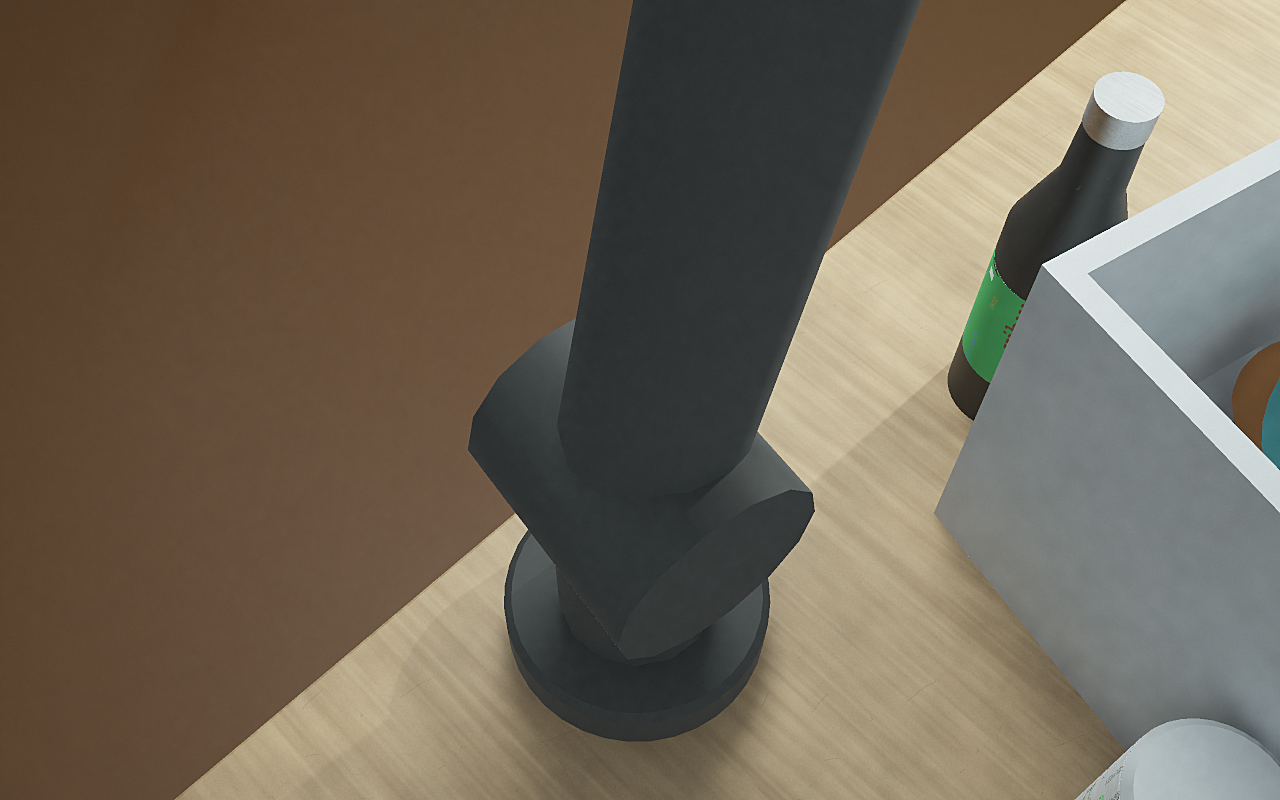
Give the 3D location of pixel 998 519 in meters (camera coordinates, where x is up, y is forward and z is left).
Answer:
(-0.060, 0.658, -0.179)

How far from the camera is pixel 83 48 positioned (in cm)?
207.9

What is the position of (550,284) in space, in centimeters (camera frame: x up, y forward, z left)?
(16.1, 184.3, 12.5)

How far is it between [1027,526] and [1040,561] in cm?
1.9

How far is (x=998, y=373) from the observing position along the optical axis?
0.598 metres

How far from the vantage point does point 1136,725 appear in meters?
0.630

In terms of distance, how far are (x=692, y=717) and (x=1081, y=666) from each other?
19.5 cm

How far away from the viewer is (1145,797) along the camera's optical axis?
52.9 cm

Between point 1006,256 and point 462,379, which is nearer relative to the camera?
point 1006,256

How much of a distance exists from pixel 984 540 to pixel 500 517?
40.71 inches

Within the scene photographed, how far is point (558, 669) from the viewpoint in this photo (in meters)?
0.633

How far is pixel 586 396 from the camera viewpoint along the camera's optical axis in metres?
0.478

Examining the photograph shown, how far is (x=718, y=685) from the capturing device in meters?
0.630

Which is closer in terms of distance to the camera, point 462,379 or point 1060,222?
point 1060,222

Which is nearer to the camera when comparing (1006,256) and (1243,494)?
(1243,494)

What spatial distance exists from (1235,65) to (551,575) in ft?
1.978

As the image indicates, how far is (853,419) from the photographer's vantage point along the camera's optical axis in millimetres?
750

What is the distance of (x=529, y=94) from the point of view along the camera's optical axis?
203.6cm

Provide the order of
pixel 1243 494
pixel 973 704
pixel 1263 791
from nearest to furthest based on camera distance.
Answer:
pixel 1243 494
pixel 1263 791
pixel 973 704

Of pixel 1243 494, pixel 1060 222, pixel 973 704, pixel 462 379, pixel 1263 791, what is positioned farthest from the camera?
pixel 462 379

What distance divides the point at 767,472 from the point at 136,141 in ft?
5.644

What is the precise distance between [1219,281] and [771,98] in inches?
14.78

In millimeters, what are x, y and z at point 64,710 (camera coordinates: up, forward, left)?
(-356, 1515, 660)
